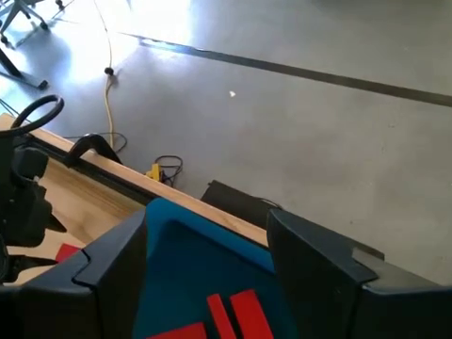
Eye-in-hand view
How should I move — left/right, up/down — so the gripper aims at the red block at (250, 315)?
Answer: Move 0.065 m right and 0.212 m down.
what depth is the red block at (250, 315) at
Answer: Close to 0.335 m.
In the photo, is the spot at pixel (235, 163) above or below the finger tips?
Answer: In the photo, the spot at pixel (235, 163) is above the finger tips.
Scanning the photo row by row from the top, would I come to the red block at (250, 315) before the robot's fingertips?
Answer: No.
